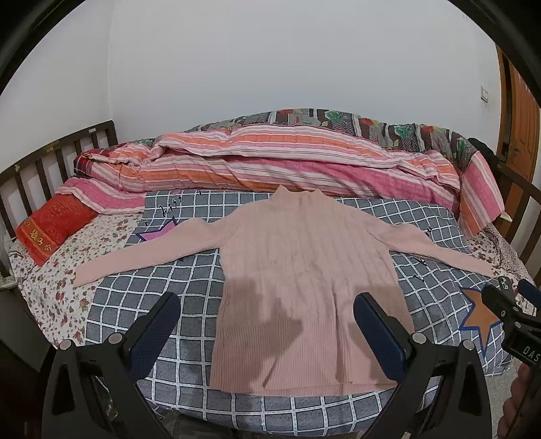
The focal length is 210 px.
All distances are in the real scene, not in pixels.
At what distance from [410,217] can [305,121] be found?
0.457 m

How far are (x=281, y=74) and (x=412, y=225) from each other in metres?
0.691

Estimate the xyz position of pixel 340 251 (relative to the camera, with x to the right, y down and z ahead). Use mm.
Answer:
(156, 34, 422)

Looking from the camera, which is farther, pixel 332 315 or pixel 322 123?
pixel 322 123

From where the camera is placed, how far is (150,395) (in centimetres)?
20.4

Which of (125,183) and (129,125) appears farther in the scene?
(129,125)

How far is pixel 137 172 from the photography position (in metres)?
0.620

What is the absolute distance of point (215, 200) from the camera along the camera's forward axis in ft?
1.854

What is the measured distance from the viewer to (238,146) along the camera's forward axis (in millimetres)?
562

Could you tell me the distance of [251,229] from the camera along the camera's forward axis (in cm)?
47.5

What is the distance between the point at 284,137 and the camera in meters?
0.571

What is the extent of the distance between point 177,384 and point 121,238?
410mm

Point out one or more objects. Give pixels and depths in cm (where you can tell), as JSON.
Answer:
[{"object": "grey checked blanket", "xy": [145, 290], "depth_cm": 33.2}, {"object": "pink ribbed sweater", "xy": [304, 270], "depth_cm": 37.4}, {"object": "red pillow", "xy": [54, 230]}]

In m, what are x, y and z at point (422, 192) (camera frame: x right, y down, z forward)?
(0.505, -0.138, 0.533)

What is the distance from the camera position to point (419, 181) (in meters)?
0.528

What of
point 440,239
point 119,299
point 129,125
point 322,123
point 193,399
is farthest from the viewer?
point 129,125

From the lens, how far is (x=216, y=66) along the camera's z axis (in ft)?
2.090

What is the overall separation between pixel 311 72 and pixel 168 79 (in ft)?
2.124
